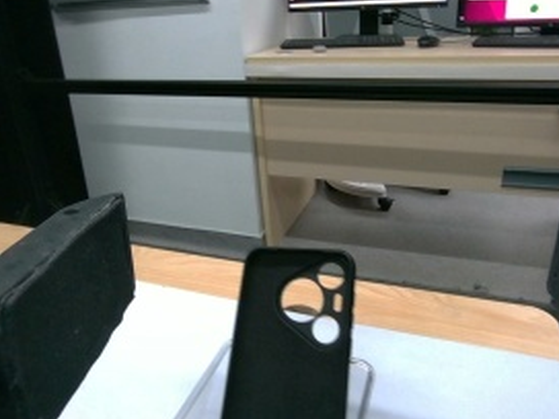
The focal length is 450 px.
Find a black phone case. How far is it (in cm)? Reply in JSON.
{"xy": [288, 366], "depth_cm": 28.2}
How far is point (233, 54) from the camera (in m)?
1.447
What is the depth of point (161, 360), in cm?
38.5
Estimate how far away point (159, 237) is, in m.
1.837
